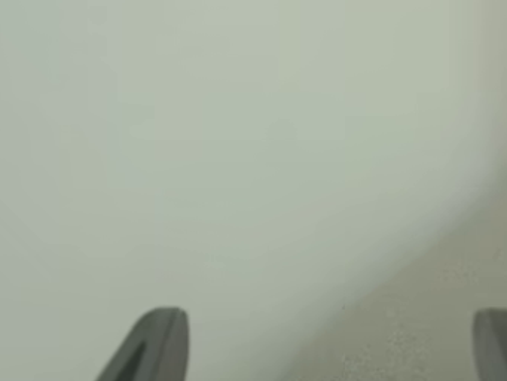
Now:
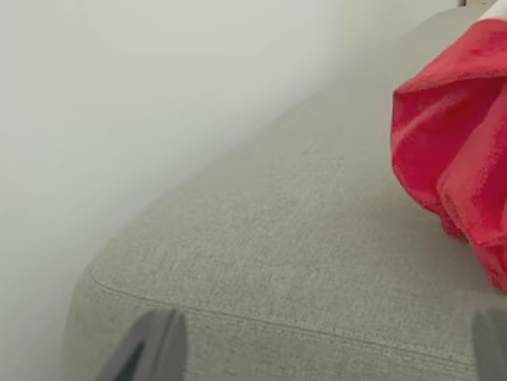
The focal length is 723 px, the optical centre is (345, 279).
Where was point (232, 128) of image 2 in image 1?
[411, 237]
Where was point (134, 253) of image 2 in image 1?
[318, 364]
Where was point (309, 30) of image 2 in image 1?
[484, 143]
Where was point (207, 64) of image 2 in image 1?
[388, 185]
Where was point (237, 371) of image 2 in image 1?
out of view
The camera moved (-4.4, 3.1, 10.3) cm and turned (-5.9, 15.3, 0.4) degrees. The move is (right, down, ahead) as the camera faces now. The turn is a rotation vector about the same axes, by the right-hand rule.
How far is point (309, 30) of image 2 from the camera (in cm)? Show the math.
In image 1: (484, 143)
Lens distortion: small
Without the rotation = (484, 143) rotated by (5.9, -15.3, -0.4) degrees = (289, 66)
Shift in y = 66 - 30 = 36 px
Pixels from centre = 66 - 279 = -213 px
Depth = (focal length × move down - pixels from centre × move ahead) / shift = (723 × 3.1 - (-213) × 10.3) / 36 = (2241.3 - (-2193.9)) / 36 = 4435.2 / 36 = 123.2 cm
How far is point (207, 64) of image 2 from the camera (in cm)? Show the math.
In image 1: (388, 185)
Lens distortion: small
Without the rotation = (388, 185) rotated by (5.9, -15.3, -0.4) degrees = (190, 105)
Shift in y = 105 - 64 = 41 px
Pixels from centre = 105 - 279 = -174 px
Depth = (focal length × move down - pixels from centre × move ahead) / shift = (723 × 3.1 - (-174) × 10.3) / 41 = (2241.3 - (-1792.2)) / 41 = 4033.5 / 41 = 98.4 cm
